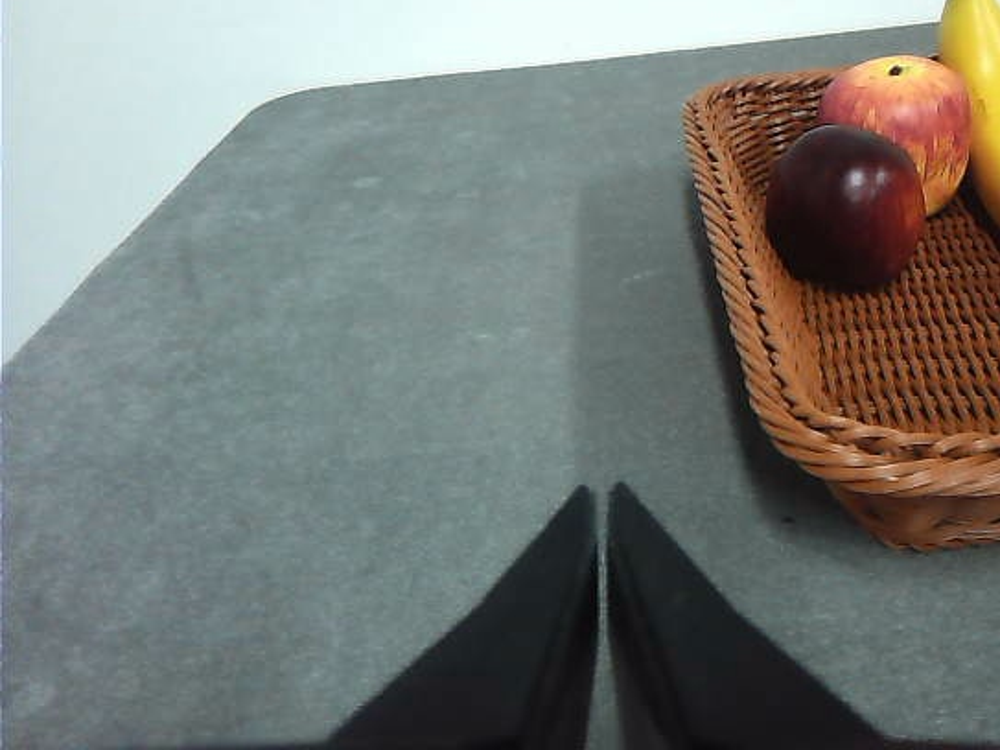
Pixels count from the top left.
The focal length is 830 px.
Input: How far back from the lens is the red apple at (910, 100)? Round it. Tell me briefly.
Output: The distance from the camera to the red apple at (910, 100) is 36 cm.
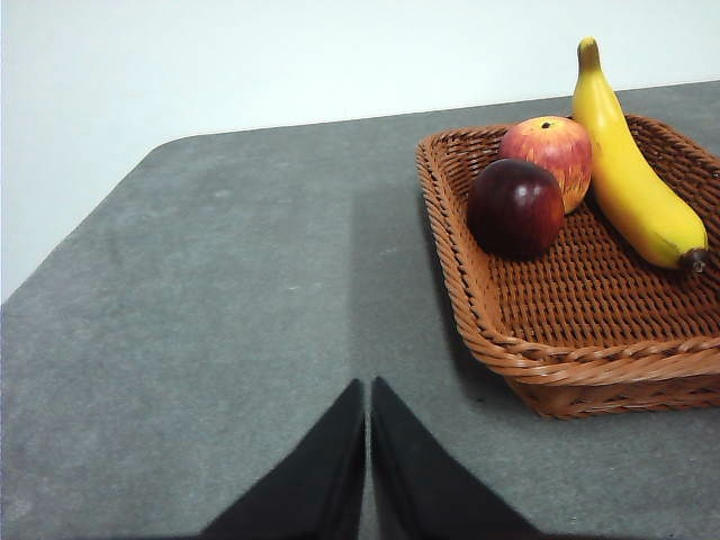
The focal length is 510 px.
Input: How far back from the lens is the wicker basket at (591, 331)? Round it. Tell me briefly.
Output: The distance from the camera to the wicker basket at (591, 331) is 29 cm.
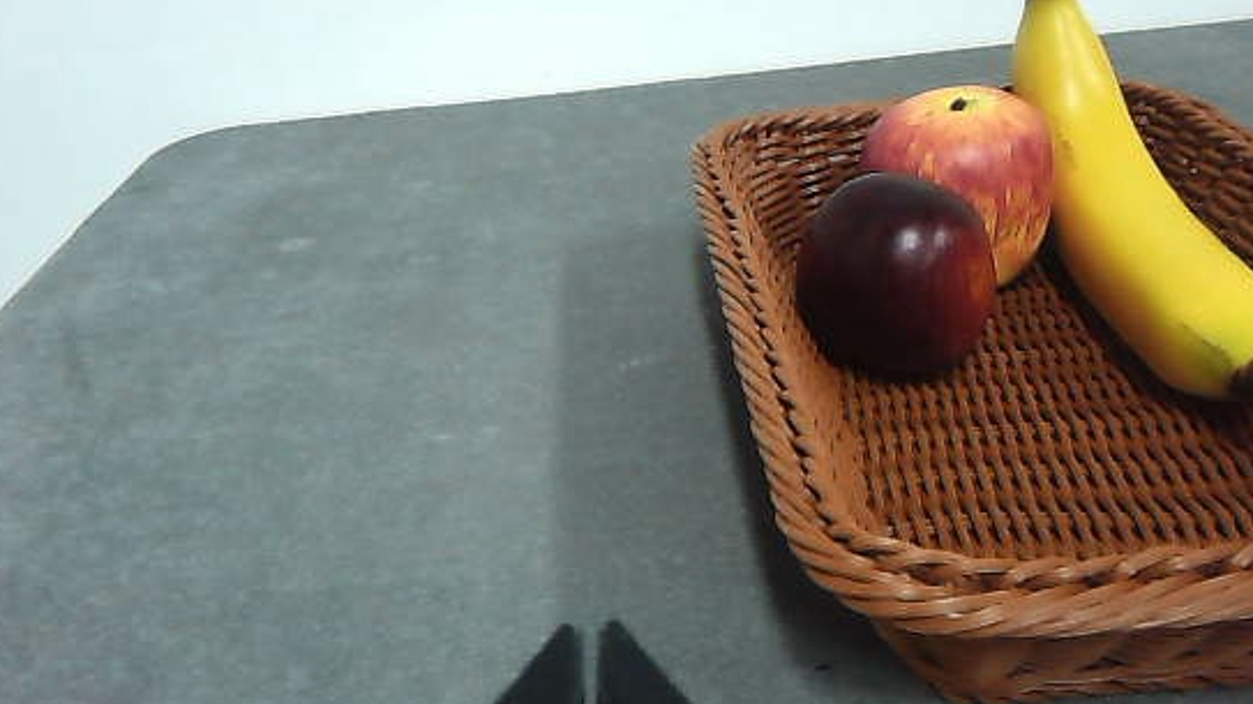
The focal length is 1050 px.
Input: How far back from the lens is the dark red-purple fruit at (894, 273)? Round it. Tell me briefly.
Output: The distance from the camera to the dark red-purple fruit at (894, 273) is 33 cm.
